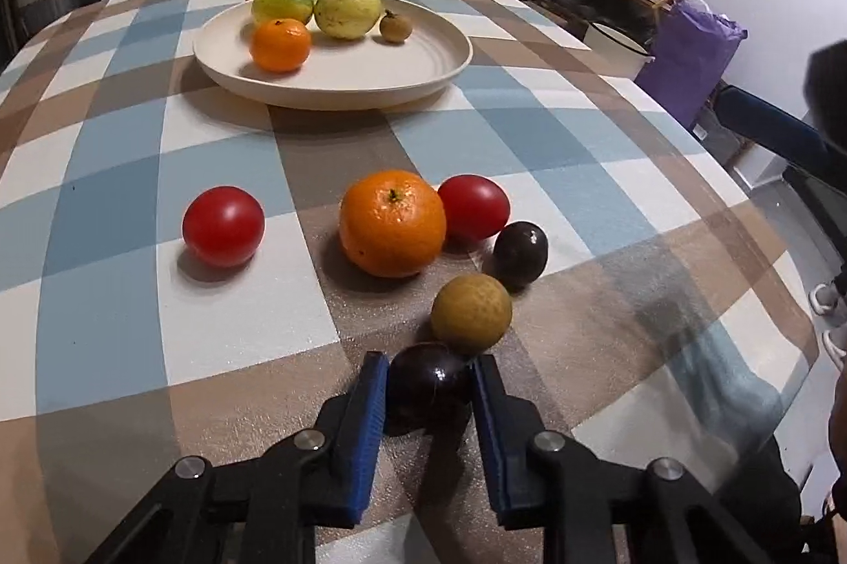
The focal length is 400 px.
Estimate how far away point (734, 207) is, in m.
0.281
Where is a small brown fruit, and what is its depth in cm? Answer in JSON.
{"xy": [395, 28], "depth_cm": 28.0}
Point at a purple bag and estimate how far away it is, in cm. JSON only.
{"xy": [697, 42], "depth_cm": 99.1}
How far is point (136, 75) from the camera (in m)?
0.221
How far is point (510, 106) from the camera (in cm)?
26.9
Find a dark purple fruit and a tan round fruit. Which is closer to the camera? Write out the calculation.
Dark purple fruit: at (521, 246), depth ≈ 16.1 cm
Tan round fruit: at (471, 316), depth ≈ 13.3 cm
Comparison: 13.3 < 16.1
Closer to the camera: tan round fruit
